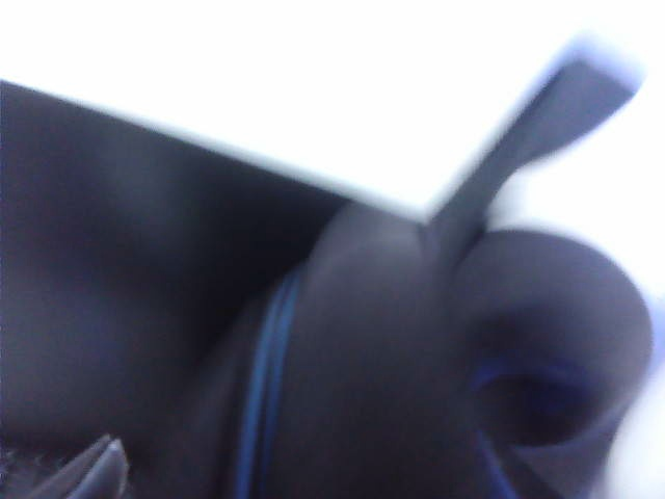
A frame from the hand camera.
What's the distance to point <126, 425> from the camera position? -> 0.343 m.
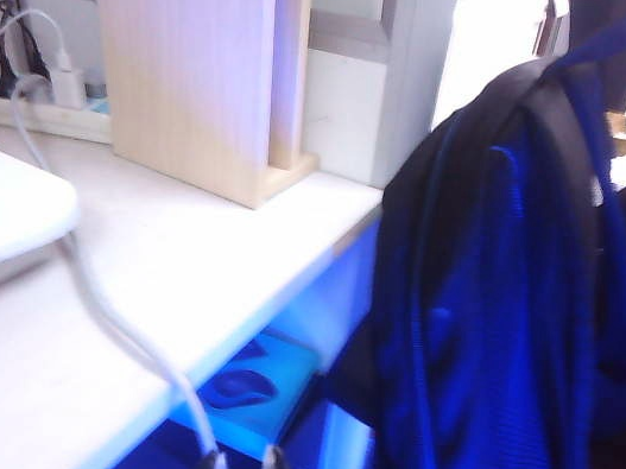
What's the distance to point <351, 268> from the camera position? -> 0.654 m.
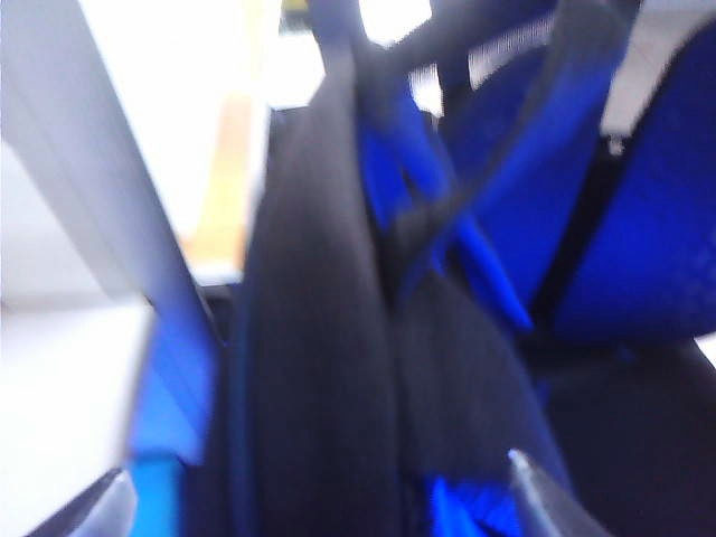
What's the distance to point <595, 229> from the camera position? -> 0.502 m.
